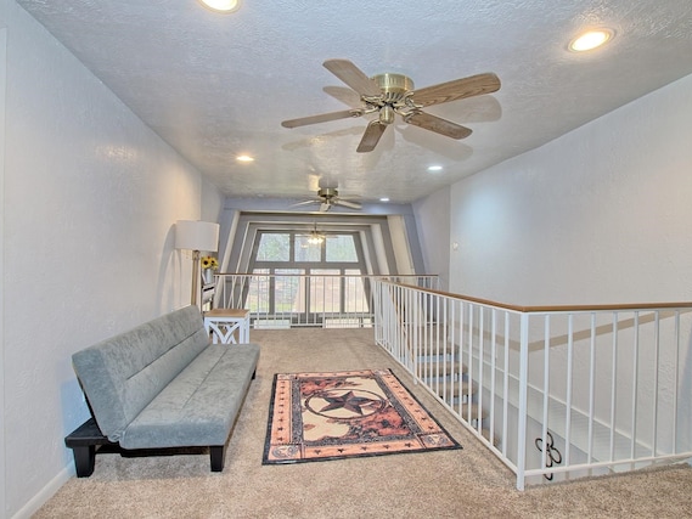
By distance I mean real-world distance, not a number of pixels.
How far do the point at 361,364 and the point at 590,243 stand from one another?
2.55 meters

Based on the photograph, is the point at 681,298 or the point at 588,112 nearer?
the point at 681,298

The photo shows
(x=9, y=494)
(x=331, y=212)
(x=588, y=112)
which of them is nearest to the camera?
(x=9, y=494)

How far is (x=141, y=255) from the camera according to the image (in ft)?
9.28

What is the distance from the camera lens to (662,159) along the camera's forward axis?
2.25 metres

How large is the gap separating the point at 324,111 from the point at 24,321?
213 cm

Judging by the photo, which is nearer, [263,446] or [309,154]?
[263,446]

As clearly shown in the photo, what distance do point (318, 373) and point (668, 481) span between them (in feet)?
8.91

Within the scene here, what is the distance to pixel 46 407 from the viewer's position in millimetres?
1761

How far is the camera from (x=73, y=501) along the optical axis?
1.73 meters

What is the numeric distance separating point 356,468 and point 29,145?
2351 millimetres

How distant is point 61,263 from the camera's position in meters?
1.86

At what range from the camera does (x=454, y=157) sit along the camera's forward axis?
3.77 meters

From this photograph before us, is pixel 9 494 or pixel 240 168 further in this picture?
pixel 240 168

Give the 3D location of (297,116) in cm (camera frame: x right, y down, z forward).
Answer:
(-37, -109, 265)

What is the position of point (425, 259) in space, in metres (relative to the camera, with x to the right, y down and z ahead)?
(1.49, 0.00, 6.59)

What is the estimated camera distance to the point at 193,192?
420 centimetres

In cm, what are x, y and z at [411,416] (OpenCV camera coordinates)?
(50, 120, 268)

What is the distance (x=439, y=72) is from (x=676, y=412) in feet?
8.23

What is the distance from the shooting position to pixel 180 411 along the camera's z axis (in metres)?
2.01

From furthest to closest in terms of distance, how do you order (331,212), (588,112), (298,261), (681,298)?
1. (298,261)
2. (331,212)
3. (588,112)
4. (681,298)

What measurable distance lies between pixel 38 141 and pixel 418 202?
553 centimetres

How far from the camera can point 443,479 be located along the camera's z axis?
1.93 metres
